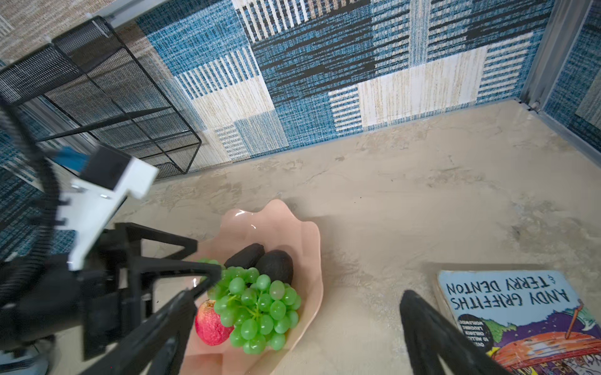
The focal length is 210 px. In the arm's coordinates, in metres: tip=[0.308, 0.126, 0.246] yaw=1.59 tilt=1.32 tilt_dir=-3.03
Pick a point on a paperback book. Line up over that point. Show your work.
Paperback book: at (520, 308)
Where the gripper would land: below the image
Error right in the image ≈ 0.180 m
Error up in the image ≈ 0.045 m
Image right, in the arm's axes = (cos(yaw), sin(yaw)) = (cos(1.59), sin(1.59)) = (-0.019, 1.000)
Image up, in the arm's axes = (-sin(yaw), cos(yaw)) = (-1.000, -0.019)
Move = error right · image right + error up · image up = 0.180 · (-0.019, 1.000) + 0.045 · (-1.000, -0.019) = (-0.048, 0.179) m
Goal = tip + move = (0.308, 0.126) + (-0.048, 0.179) = (0.260, 0.305) m
Length of the move = √((-0.048)² + 0.179²) = 0.185 m
Lined up before moving (within 0.02 m)? 0.185 ≥ 0.02, so no
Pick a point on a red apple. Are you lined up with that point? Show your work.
Red apple: at (211, 324)
Where the gripper would land: below the image
Error right in the image ≈ -0.176 m
Error up in the image ≈ 0.056 m
Image right, in the arm's axes = (cos(yaw), sin(yaw)) = (cos(1.59), sin(1.59)) = (-0.019, 1.000)
Image up, in the arm's axes = (-sin(yaw), cos(yaw)) = (-1.000, -0.019)
Move = error right · image right + error up · image up = -0.176 · (-0.019, 1.000) + 0.056 · (-1.000, -0.019) = (-0.053, -0.177) m
Goal = tip + move = (0.308, 0.126) + (-0.053, -0.177) = (0.255, -0.051) m
Length of the move = √((-0.053)² + (-0.177)²) = 0.185 m
Lined up (within 0.02 m)? 0.185 ≥ 0.02, so no
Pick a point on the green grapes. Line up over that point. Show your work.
Green grapes: at (260, 308)
Where the gripper would land: below the image
Error right in the image ≈ -0.098 m
Error up in the image ≈ 0.060 m
Image right, in the arm's axes = (cos(yaw), sin(yaw)) = (cos(1.59), sin(1.59)) = (-0.019, 1.000)
Image up, in the arm's axes = (-sin(yaw), cos(yaw)) = (-1.000, -0.019)
Move = error right · image right + error up · image up = -0.098 · (-0.019, 1.000) + 0.060 · (-1.000, -0.019) = (-0.058, -0.099) m
Goal = tip + move = (0.308, 0.126) + (-0.058, -0.099) = (0.250, 0.027) m
Length of the move = √((-0.058)² + (-0.099)²) = 0.115 m
Lined up before moving (within 0.02 m)? 0.115 ≥ 0.02, so no
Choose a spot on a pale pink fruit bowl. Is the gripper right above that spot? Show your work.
Pale pink fruit bowl: at (293, 227)
Where the gripper would land: below the image
Error right in the image ≈ -0.069 m
Error up in the image ≈ 0.192 m
Image right, in the arm's axes = (cos(yaw), sin(yaw)) = (cos(1.59), sin(1.59)) = (-0.019, 1.000)
Image up, in the arm's axes = (-sin(yaw), cos(yaw)) = (-1.000, -0.019)
Move = error right · image right + error up · image up = -0.069 · (-0.019, 1.000) + 0.192 · (-1.000, -0.019) = (-0.191, -0.073) m
Goal = tip + move = (0.308, 0.126) + (-0.191, -0.073) = (0.117, 0.053) m
Length of the move = √((-0.191)² + (-0.073)²) = 0.204 m
Lined up (within 0.02 m)? 0.204 ≥ 0.02, so no
